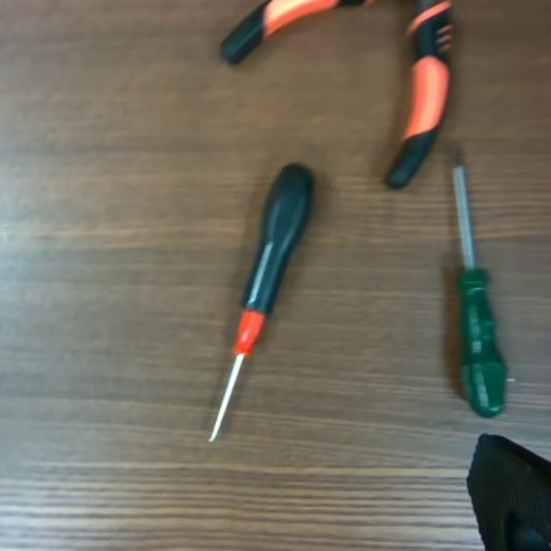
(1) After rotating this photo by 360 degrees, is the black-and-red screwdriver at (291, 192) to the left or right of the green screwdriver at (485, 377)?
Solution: Left
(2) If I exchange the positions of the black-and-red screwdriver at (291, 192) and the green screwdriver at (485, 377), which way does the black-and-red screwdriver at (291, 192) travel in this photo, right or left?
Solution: Right
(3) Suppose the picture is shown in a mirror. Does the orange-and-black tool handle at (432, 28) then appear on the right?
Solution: No
